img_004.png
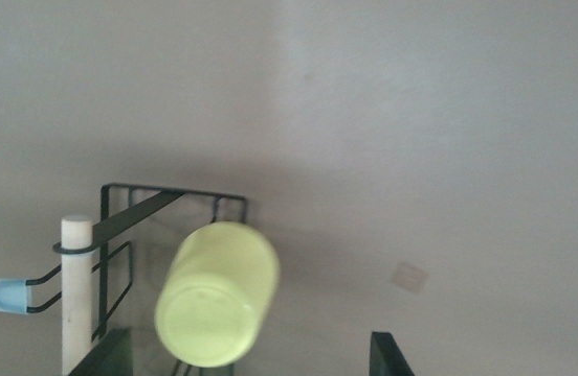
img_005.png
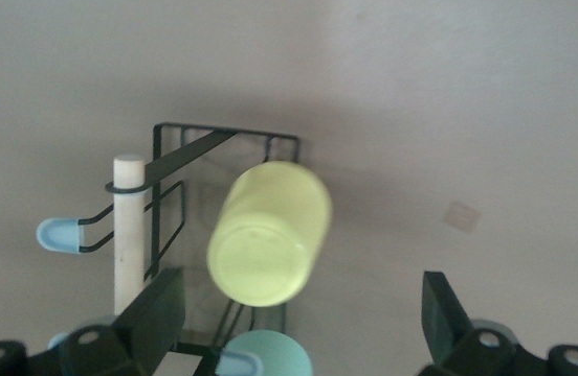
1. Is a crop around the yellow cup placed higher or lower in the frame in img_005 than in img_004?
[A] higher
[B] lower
A
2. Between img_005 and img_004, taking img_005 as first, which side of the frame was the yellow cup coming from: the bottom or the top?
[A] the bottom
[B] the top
B
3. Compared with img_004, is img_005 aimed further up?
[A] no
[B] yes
A
